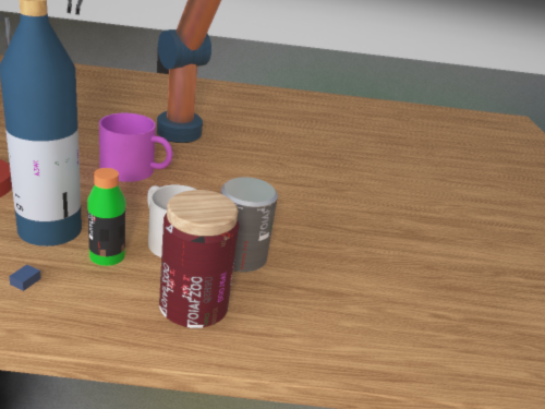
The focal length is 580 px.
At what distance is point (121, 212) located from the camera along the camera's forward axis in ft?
2.352

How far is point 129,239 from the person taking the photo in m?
0.802

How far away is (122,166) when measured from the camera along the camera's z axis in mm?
928

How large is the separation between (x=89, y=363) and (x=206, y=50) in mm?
636

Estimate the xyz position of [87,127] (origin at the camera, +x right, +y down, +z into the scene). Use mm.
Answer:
(-361, -151, 1107)

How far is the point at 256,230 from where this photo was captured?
74.0cm

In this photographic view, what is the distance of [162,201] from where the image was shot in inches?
31.58

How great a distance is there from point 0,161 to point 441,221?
2.368ft

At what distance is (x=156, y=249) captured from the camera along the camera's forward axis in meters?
0.775

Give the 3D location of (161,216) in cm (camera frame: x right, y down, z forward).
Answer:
(-14.5, 1.6, 74.5)

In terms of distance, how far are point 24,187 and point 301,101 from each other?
0.806 meters

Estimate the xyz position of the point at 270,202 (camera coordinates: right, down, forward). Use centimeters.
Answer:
(-0.3, -0.3, 73.3)

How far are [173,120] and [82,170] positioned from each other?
0.719ft

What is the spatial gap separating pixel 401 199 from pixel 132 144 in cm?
47.0

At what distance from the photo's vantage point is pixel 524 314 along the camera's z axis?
31.04 inches

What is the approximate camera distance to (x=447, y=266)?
86.2 centimetres

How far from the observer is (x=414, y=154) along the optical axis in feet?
3.961
